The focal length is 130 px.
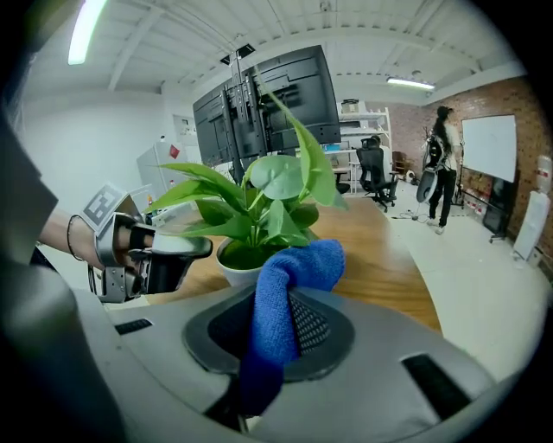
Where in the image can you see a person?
[448, 164]

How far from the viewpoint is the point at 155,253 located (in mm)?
119

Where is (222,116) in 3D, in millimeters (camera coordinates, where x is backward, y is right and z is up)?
(-765, -382, 760)

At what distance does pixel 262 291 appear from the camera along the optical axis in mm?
90

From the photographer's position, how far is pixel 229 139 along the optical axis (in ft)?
2.521

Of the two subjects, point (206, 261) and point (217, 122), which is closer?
point (206, 261)

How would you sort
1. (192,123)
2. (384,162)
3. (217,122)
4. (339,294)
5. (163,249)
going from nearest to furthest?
(163,249)
(339,294)
(217,122)
(384,162)
(192,123)

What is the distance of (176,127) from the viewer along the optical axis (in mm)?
1654

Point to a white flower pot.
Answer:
(232,266)

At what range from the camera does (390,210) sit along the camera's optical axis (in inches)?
76.00

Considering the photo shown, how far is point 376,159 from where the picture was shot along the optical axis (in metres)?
1.581

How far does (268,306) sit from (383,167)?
7.744 ft

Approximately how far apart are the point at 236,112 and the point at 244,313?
1.053 metres

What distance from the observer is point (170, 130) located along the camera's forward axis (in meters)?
1.573

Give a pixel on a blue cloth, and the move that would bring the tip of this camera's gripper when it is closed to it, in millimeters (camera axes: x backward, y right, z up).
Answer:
(285, 293), offset (17, 15, -1)

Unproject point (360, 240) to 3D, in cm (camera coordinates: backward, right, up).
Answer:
(-25.1, 18.5, -4.2)

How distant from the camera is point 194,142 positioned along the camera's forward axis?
2.007m

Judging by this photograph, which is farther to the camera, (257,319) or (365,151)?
(365,151)

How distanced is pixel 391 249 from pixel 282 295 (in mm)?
248

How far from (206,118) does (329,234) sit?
4.324 ft
